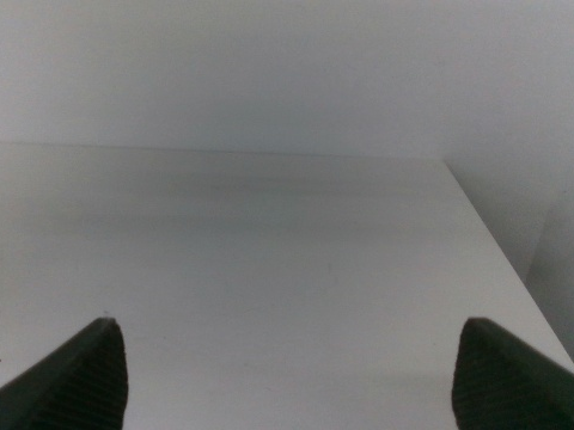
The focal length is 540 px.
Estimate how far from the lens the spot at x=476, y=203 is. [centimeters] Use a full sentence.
Seen from the camera, the spot at x=476, y=203 lies at a depth of 69.3 cm.
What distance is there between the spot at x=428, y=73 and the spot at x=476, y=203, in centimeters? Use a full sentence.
Measured point to point, the spot at x=428, y=73 and the spot at x=476, y=203 are 18.4 cm apart.
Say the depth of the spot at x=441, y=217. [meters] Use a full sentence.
The depth of the spot at x=441, y=217 is 0.533 m.
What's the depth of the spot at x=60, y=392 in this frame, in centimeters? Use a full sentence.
The distance between the lens and the spot at x=60, y=392 is 8.5 cm.
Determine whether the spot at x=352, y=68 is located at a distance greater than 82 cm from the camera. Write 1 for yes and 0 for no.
0
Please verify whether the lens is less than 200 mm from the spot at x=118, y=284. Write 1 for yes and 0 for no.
0
